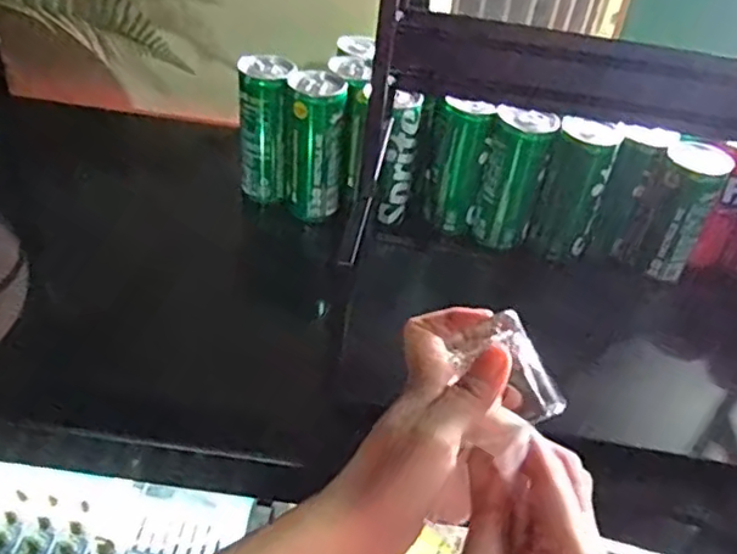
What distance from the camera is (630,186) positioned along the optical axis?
2.101 ft

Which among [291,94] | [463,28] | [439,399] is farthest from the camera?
[291,94]

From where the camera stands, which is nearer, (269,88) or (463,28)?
(463,28)

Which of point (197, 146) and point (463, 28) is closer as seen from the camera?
point (463, 28)

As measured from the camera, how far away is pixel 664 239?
2.050 ft

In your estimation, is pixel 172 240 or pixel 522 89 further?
pixel 172 240

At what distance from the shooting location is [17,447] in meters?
0.581

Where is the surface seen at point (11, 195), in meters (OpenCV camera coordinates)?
(-0.349, -0.080, 0.705)

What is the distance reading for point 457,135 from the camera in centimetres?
64.9

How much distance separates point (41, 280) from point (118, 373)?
13.3 cm

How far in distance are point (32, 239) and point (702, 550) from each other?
26.29 inches

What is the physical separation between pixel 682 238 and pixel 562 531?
0.401 metres

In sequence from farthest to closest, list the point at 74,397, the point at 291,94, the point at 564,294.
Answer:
1. the point at 74,397
2. the point at 564,294
3. the point at 291,94

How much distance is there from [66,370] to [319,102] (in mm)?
407

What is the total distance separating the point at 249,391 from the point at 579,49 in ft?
1.639

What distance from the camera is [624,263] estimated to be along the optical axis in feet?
2.211

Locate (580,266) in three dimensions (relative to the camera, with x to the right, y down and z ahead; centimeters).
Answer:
(20.8, -1.1, 69.4)

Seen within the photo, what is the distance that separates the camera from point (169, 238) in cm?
82.6

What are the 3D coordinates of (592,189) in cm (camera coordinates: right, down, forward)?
(20.1, -7.8, 63.5)

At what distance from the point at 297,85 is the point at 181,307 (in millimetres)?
326

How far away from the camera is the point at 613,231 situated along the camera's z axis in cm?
66.9

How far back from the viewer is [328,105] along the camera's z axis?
0.635 m

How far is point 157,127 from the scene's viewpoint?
79.5 cm
